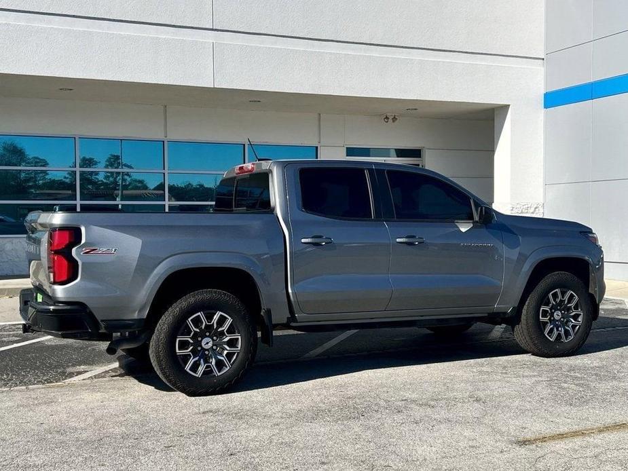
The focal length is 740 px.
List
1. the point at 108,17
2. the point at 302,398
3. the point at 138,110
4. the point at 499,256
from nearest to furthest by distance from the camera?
the point at 302,398
the point at 499,256
the point at 108,17
the point at 138,110

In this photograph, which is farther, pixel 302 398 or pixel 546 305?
pixel 546 305

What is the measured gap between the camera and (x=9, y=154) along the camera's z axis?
15484mm

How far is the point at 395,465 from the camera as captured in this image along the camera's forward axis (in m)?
4.30

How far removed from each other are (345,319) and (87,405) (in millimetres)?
2261

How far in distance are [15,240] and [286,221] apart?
1103 centimetres

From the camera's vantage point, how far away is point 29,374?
6.82 metres

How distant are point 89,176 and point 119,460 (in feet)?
41.2

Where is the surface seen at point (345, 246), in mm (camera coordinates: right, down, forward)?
(270, 97, 6383)

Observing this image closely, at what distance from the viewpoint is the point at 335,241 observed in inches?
250

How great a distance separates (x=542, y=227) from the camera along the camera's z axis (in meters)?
7.34

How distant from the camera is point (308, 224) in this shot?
632cm

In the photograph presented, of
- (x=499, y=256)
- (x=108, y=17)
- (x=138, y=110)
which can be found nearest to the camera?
(x=499, y=256)

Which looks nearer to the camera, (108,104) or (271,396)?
(271,396)

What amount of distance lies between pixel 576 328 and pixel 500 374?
126 cm

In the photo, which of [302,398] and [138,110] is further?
[138,110]

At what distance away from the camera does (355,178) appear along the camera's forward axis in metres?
6.75

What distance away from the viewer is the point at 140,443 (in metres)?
4.73

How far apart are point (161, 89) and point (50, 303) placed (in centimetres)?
974

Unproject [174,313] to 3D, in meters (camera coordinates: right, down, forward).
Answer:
(-1.09, 0.61, 5.76)

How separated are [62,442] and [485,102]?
45.4ft

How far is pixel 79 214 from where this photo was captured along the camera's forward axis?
5520 millimetres

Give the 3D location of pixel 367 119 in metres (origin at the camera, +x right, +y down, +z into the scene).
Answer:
(1.34, -2.91, 18.45)
